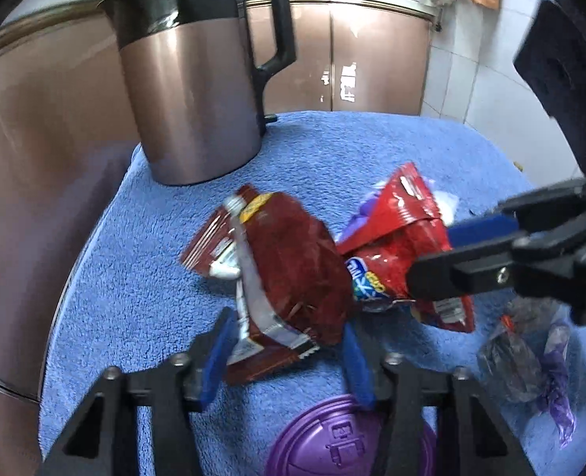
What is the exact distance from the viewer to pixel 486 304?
0.132 m

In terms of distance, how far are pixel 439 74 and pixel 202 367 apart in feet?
3.914

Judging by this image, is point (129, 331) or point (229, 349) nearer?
point (229, 349)

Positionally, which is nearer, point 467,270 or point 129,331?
point 467,270

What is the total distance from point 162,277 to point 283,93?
102.7 cm

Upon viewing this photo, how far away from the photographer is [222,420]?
0.099m

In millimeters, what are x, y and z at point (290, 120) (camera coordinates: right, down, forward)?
(-4, -171, 324)

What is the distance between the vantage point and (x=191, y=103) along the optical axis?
7.15 inches

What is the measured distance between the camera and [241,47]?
182 millimetres

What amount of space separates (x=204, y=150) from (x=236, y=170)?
0.041 metres

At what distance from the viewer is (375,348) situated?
0.084 meters

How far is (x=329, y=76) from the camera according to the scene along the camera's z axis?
0.871m

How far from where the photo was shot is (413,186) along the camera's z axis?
99 millimetres

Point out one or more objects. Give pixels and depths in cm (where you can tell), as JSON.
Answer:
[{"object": "blue terry towel", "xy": [330, 156], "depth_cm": 25.2}, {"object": "clear-and-purple crumpled wrapper", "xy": [528, 358]}]

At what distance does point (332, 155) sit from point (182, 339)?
0.741 ft

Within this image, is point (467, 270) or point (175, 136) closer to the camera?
point (467, 270)

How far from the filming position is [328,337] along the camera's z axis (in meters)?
0.101

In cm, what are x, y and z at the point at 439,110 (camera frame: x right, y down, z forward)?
(64.4, -56.7, 81.6)
